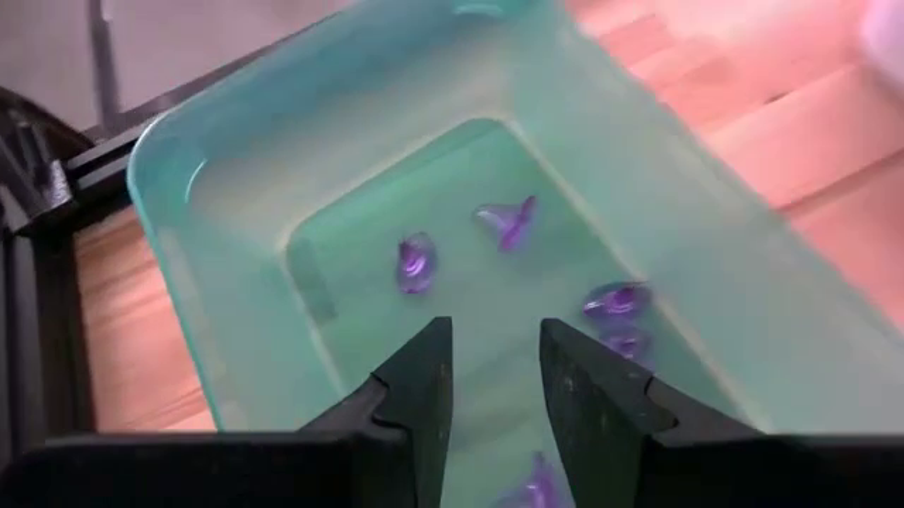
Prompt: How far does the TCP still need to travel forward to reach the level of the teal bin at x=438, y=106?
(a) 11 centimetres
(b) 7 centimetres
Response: (a)

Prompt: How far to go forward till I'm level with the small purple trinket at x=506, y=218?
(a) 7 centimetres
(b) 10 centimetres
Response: (a)

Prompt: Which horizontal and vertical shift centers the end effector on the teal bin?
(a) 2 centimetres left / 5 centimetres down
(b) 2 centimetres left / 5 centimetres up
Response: (b)

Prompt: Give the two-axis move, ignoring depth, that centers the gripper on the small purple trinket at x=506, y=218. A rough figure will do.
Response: 1 centimetre right / 1 centimetre up

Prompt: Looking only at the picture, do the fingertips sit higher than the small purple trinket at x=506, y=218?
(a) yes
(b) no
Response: (b)

